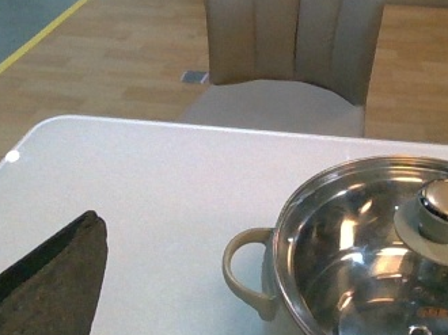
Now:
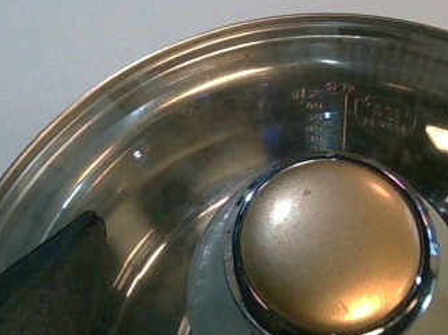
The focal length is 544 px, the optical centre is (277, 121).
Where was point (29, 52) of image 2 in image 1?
[206, 179]
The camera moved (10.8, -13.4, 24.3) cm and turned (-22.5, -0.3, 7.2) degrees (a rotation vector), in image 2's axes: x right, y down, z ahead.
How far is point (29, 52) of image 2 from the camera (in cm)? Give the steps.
Match in image 1: (206, 179)
Lens distortion: small
With the camera's turn undone = (206, 179) rotated by (22.5, 0.3, -7.2) degrees = (201, -30)
Shift in x = 201 - 29 = 172 px
Pixels from centre = 201 - 277 = -76 px
Depth = (focal length * move right - pixels from centre * move ahead) / shift = (544 * 10.8 - (-76) * 24.3) / 172 = (5875.2 - (-1846.8)) / 172 = 7722 / 172 = 44.9 cm
